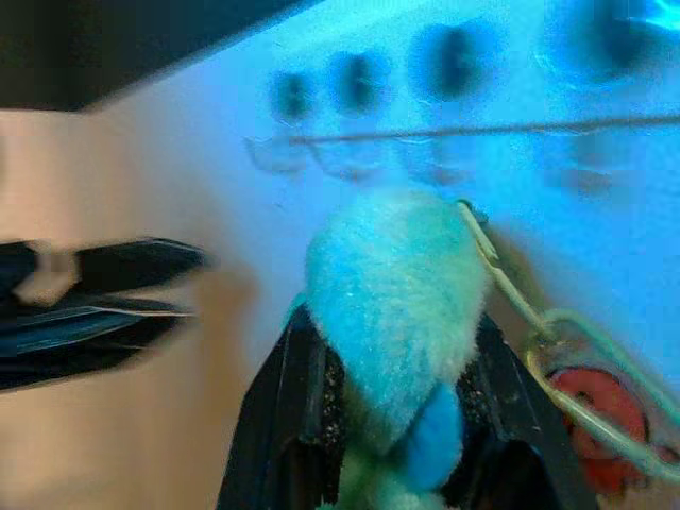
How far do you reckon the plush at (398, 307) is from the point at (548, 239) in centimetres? The segment joining the plush at (398, 307) and the point at (548, 239) has a length of 6.2 centimeters.
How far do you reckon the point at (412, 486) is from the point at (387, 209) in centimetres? The segment joining the point at (412, 486) and the point at (387, 209) has a length of 4.9 centimeters.
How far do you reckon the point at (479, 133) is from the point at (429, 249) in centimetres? The segment joining the point at (479, 133) and the point at (429, 249) has a length of 6.0 centimeters.
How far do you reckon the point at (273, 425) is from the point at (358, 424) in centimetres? The segment joining the point at (273, 425) and the point at (358, 424) has a length of 1.6 centimeters.
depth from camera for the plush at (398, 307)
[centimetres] The camera sees the plush at (398, 307) at a depth of 7.3 centimeters.
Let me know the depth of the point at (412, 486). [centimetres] The point at (412, 486) is at a depth of 7.3 centimeters.
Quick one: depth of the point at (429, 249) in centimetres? From where the picture was taken, the point at (429, 249) is about 7.9 centimeters away.
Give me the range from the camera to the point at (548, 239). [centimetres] The distance between the lens and the point at (548, 239) is 11.4 centimeters.
